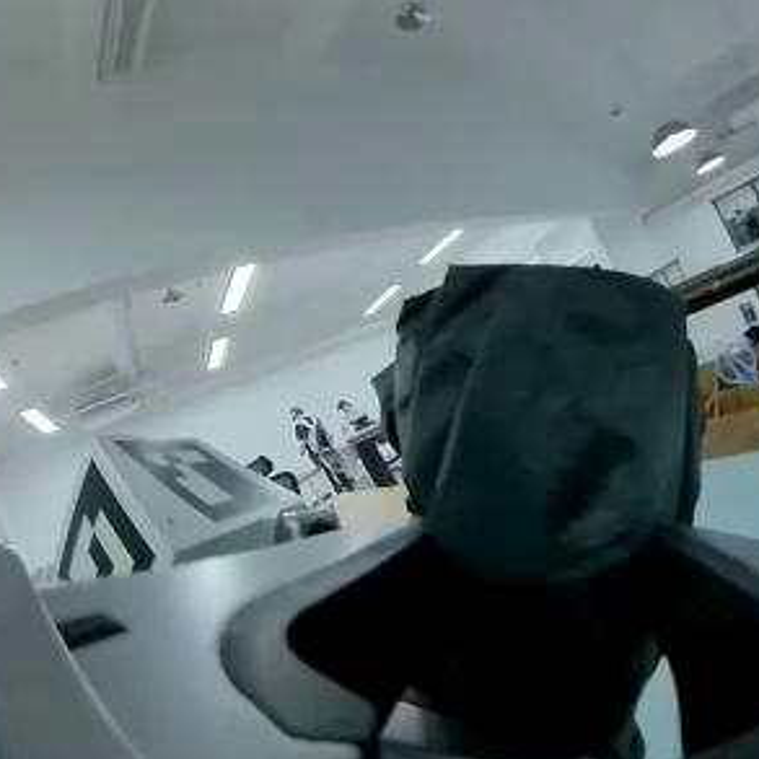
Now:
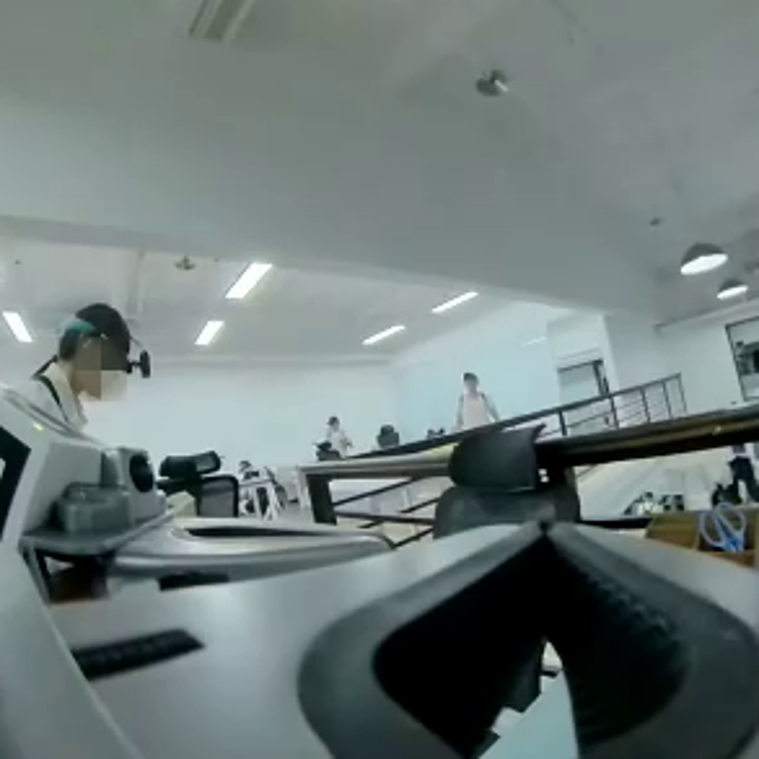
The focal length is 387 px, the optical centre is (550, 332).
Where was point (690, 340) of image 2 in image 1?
[680, 223]
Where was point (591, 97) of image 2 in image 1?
[517, 2]
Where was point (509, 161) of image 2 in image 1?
[452, 92]
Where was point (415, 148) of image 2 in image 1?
[355, 107]
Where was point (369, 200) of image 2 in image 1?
[326, 172]
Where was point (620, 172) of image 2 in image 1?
[567, 71]
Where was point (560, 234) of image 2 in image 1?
[524, 150]
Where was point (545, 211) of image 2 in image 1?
[502, 131]
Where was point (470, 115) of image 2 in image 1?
[396, 57]
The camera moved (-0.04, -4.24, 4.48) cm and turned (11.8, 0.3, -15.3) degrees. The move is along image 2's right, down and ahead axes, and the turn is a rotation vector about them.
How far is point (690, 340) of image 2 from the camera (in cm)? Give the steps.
Match in image 1: (680, 223)
Lens distortion: small
With the camera's turn undone = (680, 223) rotated by (-11.8, -0.3, 15.3) degrees = (687, 341)
Disparity in x = 687 - 690 = -3 px, too small to triangulate
Depth ≈ 625.4 cm
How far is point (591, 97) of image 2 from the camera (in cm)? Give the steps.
Match in image 1: (517, 2)
Lens distortion: too large to triangulate
Depth ≈ 287.1 cm
